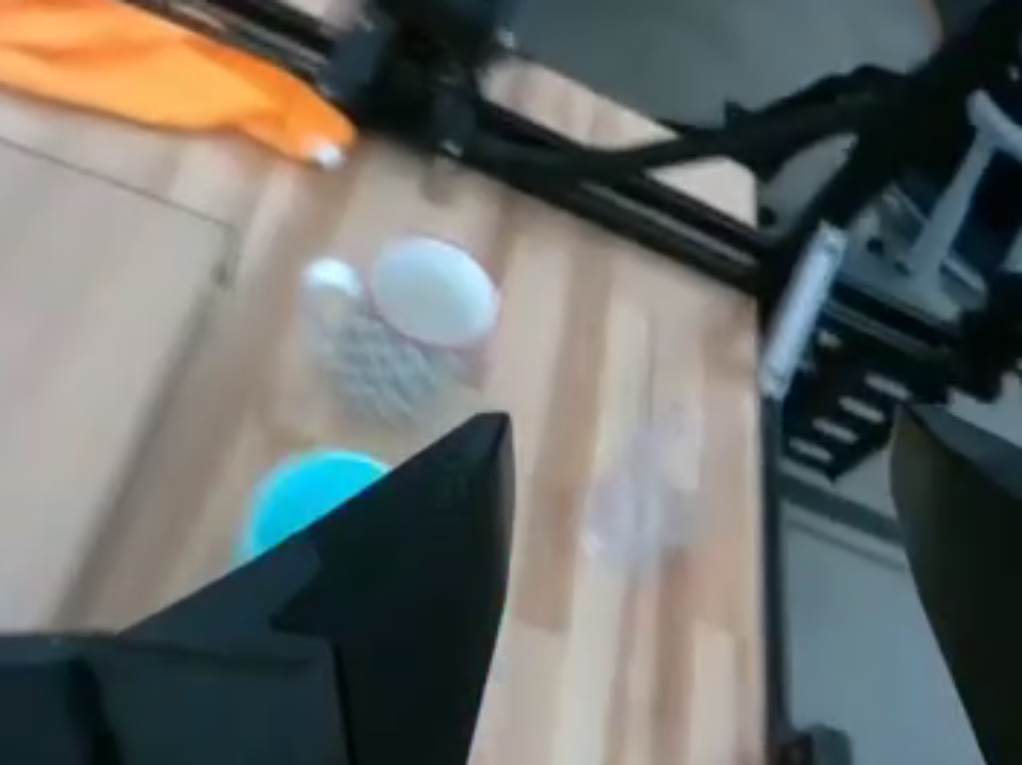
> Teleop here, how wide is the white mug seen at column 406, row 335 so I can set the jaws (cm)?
11.2 centimetres wide.
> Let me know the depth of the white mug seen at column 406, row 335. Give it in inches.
20.6 inches from the camera.
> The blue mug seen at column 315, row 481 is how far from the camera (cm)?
Depth: 47.1 centimetres.
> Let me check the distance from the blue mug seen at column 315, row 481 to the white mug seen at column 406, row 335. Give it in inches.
About 3.7 inches, straight-line.
